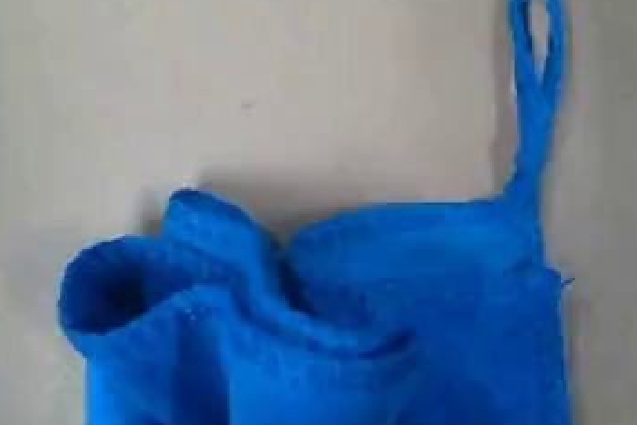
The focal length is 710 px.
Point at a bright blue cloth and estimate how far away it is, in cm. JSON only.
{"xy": [354, 385], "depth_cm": 13.0}
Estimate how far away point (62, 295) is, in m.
0.139
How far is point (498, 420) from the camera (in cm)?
14.6
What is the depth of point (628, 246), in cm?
14.4
